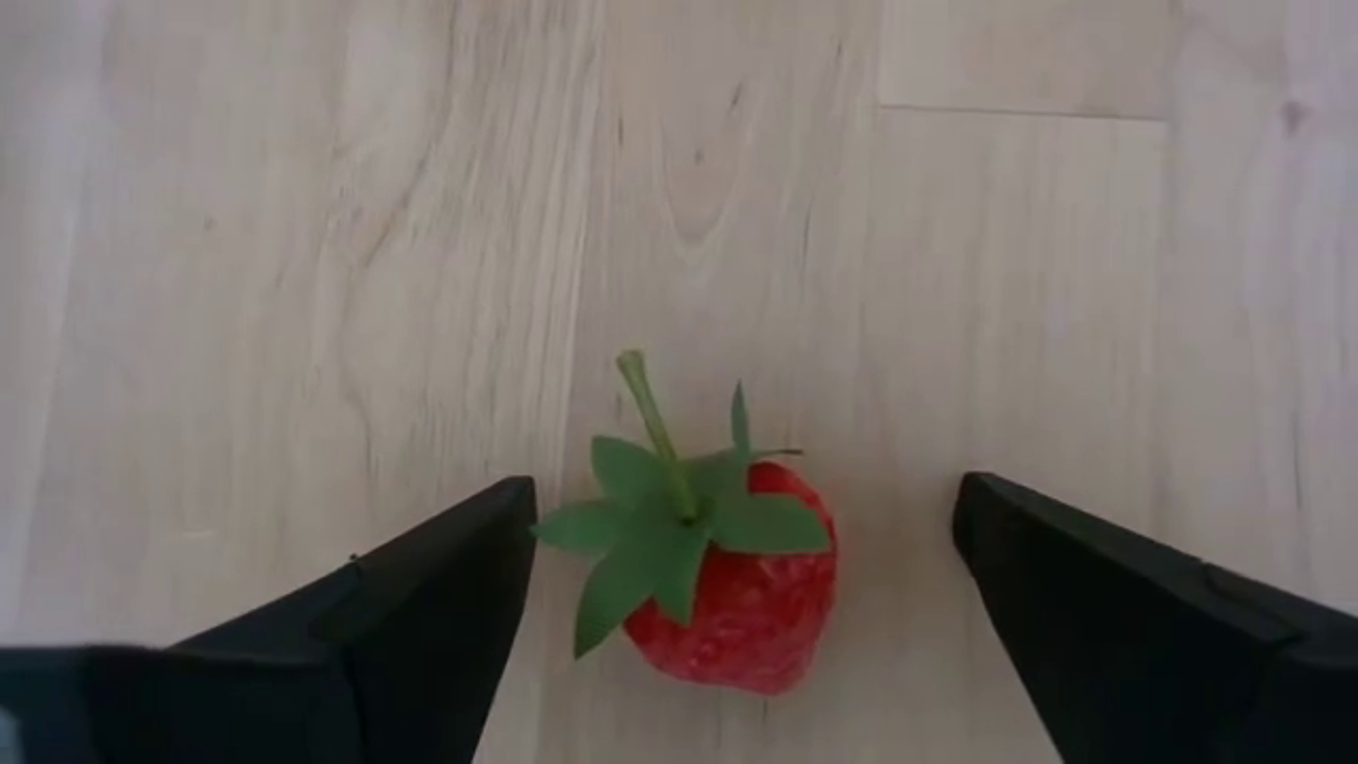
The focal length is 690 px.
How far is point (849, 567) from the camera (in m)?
0.109
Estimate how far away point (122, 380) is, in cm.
11.9
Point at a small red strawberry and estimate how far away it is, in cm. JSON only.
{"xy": [718, 563], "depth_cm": 7.9}
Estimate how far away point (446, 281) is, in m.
0.116
